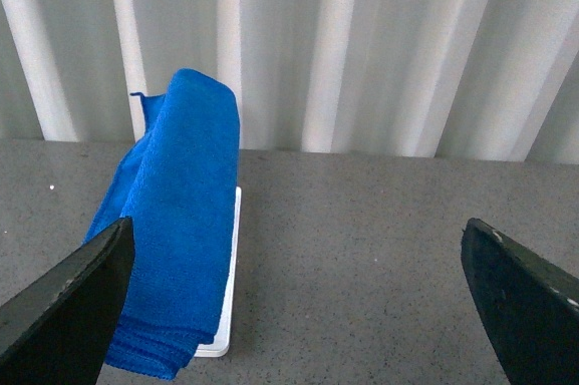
Left or right of the claw is the towel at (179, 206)? Answer in a sentence. Answer: The towel is positioned to the gripper's left.
Given the gripper's current pointing direction, how far ahead of the fingertips is the towel? Answer in a sentence. Answer: The along-axis distance from the fingertips to the towel works out to 169 millimeters.
